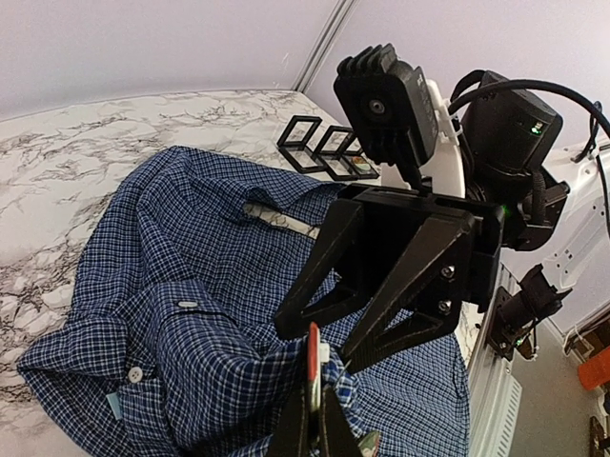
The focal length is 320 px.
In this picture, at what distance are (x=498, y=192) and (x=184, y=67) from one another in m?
0.606

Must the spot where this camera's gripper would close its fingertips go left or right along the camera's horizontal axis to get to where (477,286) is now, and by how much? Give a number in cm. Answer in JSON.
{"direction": "right", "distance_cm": 9.1}

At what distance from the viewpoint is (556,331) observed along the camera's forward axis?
62.7cm

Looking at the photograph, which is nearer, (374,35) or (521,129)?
(521,129)

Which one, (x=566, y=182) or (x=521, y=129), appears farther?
(x=566, y=182)

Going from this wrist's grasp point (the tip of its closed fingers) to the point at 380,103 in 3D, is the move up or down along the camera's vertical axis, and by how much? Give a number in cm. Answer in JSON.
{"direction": "up", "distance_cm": 10.8}

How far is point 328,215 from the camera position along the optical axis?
0.558ft

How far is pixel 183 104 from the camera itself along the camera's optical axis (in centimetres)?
53.9

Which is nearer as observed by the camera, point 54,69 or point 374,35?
point 54,69

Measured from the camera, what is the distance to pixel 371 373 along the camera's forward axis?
0.330m

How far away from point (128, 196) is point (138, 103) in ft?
0.835

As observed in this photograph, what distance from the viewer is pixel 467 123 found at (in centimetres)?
18.9

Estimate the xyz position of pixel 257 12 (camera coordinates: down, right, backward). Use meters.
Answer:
(-0.474, -0.114, -0.568)

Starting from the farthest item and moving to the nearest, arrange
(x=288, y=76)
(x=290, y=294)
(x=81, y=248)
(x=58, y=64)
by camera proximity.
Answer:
(x=288, y=76)
(x=58, y=64)
(x=81, y=248)
(x=290, y=294)

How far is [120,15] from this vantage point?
14.57 inches

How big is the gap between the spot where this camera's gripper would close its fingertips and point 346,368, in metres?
0.029

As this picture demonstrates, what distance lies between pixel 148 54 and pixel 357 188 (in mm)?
521

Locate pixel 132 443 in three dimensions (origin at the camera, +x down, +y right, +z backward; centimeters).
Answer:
(14.6, -12.5, -17.0)

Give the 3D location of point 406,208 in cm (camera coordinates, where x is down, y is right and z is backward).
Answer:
(-1.4, 4.8, -15.6)

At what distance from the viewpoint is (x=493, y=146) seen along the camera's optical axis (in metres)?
0.176

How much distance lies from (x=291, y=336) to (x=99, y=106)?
1.709ft

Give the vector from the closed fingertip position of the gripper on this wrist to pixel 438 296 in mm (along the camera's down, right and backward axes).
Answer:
(-22, 64, -59)

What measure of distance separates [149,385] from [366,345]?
0.155 m

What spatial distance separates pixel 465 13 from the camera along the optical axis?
1.831ft

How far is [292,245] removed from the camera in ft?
1.346

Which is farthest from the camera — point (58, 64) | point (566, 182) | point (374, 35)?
point (374, 35)

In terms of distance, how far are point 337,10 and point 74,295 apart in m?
0.856
